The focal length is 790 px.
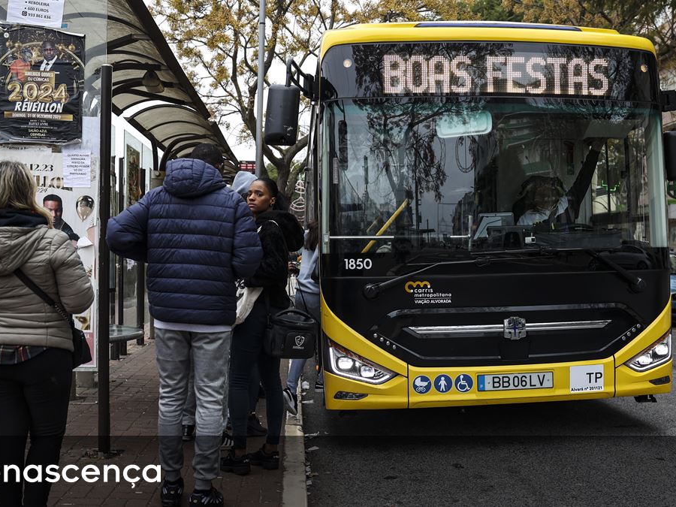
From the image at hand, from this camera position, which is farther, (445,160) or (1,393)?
(445,160)

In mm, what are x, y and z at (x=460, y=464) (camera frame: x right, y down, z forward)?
(858, 1484, 5579)

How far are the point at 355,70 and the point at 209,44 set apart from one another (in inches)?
770

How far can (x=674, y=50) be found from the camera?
1877 cm

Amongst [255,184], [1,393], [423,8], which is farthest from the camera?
[423,8]

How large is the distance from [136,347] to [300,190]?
45.4ft

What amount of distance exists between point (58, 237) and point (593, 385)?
4000mm

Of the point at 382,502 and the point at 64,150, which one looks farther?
the point at 64,150

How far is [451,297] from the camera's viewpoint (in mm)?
5739

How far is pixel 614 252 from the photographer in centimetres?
599

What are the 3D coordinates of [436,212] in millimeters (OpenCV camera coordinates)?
(716, -302, 5798)

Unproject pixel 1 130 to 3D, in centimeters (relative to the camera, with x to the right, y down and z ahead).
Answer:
(-238, -87, 561)

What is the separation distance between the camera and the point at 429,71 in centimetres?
599

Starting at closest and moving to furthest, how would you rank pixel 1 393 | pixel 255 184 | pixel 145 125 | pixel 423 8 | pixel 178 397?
pixel 1 393 < pixel 178 397 < pixel 255 184 < pixel 145 125 < pixel 423 8

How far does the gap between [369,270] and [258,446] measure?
1.50m

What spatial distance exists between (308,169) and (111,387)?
296cm

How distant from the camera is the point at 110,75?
5.44m

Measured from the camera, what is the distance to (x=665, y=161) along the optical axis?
6303 mm

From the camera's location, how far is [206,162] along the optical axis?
4.46 metres

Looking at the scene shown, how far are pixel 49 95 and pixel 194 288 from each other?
2397 mm

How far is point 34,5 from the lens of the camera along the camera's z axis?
5.66 meters

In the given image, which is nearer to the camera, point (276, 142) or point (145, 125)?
point (276, 142)

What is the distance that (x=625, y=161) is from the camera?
621 cm
